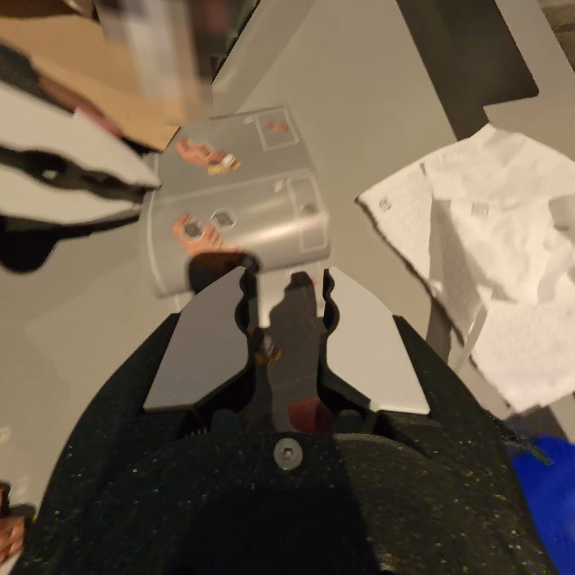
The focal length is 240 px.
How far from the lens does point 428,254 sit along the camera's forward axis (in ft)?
0.69

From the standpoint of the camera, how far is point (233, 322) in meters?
0.09

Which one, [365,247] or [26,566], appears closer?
[26,566]

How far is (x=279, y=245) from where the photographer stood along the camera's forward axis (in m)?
0.17

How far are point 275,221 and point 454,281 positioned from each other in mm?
155

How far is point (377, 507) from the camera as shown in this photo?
1.69 inches

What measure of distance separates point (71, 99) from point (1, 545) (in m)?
0.25

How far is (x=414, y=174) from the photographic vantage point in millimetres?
223

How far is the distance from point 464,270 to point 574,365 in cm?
11.2

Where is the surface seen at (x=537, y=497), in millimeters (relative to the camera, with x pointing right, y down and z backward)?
(167, 140, -161)

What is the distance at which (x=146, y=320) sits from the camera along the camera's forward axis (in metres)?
0.18

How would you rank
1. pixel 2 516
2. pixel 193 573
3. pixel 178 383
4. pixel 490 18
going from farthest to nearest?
pixel 490 18
pixel 2 516
pixel 178 383
pixel 193 573

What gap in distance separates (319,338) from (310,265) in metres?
0.06

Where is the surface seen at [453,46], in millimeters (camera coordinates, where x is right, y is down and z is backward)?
(185, -269, -269)

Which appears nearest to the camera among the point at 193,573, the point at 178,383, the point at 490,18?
the point at 193,573

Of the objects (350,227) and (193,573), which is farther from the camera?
(350,227)

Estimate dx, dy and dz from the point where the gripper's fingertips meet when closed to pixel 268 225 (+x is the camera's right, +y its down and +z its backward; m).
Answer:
(-0.013, -0.032, -0.018)

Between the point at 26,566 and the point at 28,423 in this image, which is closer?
the point at 26,566

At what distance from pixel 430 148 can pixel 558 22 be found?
937 millimetres

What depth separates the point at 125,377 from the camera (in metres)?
0.07

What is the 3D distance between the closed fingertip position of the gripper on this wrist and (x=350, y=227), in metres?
0.10

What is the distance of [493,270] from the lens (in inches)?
6.72

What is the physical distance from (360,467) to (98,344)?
0.652ft

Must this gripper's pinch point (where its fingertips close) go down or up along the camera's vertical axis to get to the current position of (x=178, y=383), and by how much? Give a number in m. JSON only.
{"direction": "down", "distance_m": 0.036}

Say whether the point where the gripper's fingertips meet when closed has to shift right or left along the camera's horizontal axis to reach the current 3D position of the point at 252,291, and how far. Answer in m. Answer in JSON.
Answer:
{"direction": "left", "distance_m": 0.028}

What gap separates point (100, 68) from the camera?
0.21m

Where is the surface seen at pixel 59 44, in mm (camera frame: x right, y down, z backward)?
(-196, -209, -208)
